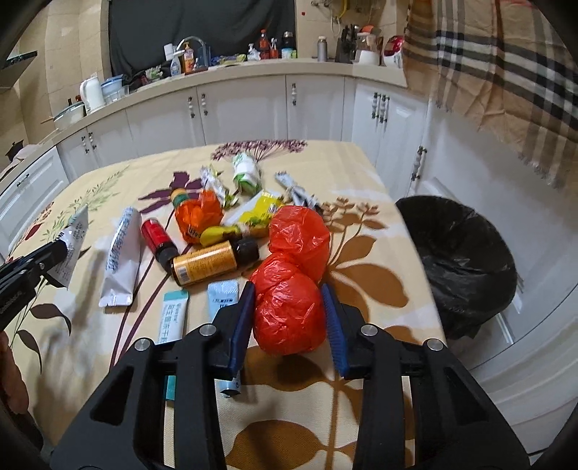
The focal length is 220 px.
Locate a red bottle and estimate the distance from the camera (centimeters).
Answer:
(159,240), 17.5 centimeters

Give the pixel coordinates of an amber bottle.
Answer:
(213,262)

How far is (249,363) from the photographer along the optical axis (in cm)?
12.1

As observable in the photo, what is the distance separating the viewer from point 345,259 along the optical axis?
18.1 cm

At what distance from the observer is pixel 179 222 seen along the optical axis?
0.186 meters

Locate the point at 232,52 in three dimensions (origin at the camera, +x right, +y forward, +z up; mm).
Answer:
(-408, 1152, 1280)

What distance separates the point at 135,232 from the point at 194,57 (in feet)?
5.390

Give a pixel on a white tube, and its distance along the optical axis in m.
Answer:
[121, 257], 0.164 m

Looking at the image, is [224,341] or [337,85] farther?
[337,85]

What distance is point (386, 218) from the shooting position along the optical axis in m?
0.215

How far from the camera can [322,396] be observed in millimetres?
104

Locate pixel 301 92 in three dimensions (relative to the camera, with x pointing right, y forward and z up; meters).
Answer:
(0.058, 0.935, 0.691)

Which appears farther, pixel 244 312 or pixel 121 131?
pixel 121 131

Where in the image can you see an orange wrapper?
(197, 215)

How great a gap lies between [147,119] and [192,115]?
0.266 m

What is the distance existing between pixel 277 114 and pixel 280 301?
43.34 inches

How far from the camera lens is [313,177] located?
0.932 ft

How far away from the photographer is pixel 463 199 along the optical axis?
0.427 meters

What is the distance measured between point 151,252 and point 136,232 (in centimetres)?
2.7

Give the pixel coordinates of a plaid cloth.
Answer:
[506, 72]

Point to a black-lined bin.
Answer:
[459, 260]

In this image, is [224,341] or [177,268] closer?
[224,341]

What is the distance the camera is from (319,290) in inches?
4.50
